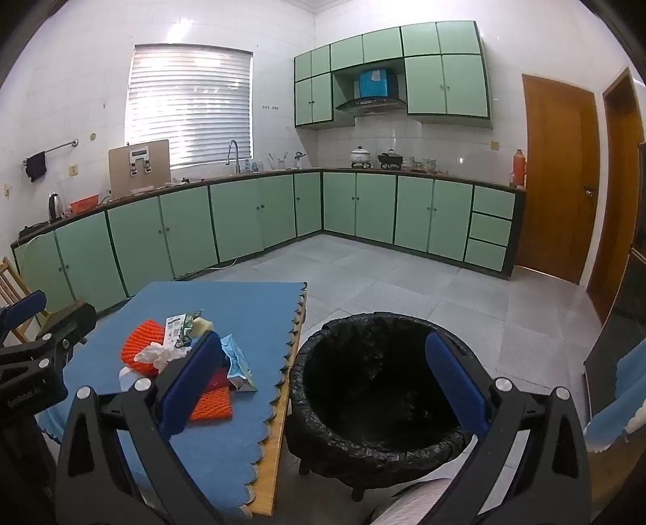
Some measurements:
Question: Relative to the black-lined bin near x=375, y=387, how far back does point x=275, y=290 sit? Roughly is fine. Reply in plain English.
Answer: Close to 154 mm.

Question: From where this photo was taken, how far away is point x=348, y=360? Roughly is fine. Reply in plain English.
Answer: Point x=348, y=360 sits about 474 mm away.

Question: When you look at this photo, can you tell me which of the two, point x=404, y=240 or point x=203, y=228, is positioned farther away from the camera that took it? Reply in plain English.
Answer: Point x=404, y=240 sits farther back.

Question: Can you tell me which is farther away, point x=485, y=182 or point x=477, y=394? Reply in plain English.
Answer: My answer is point x=485, y=182.

